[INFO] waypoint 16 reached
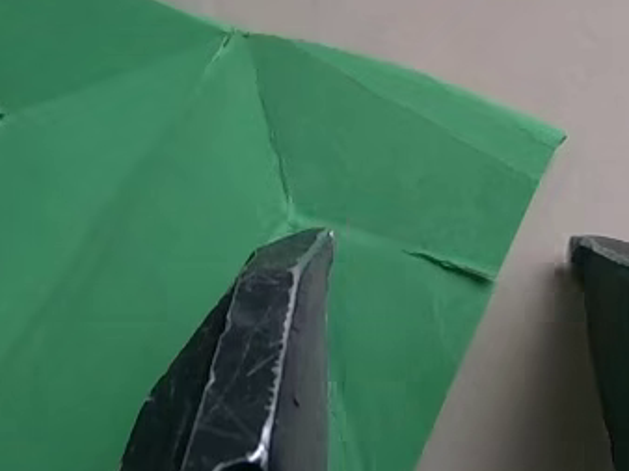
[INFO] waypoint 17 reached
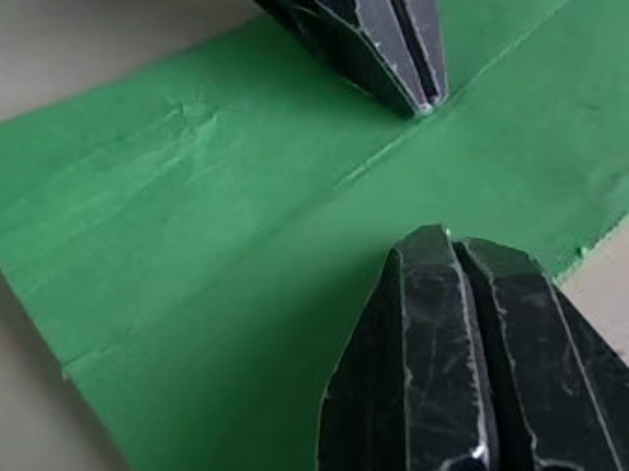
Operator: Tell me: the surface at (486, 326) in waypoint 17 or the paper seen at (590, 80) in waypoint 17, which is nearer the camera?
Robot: surface at (486, 326) in waypoint 17
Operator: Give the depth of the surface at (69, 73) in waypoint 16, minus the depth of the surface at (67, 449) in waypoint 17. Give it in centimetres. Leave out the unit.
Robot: 4.6
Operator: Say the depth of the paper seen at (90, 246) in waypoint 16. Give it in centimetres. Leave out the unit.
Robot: 12.8
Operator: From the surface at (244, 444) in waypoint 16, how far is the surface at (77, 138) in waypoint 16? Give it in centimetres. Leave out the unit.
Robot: 9.3
